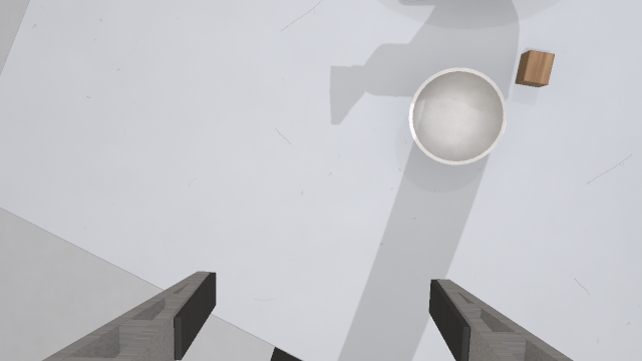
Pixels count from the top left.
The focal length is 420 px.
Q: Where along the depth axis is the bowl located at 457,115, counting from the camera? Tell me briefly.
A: About 36.6 cm.
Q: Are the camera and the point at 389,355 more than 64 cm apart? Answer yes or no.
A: No
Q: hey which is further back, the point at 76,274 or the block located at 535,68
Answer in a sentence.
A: The farther one is the point at 76,274.
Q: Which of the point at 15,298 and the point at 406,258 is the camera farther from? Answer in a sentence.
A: The farther one is the point at 15,298.
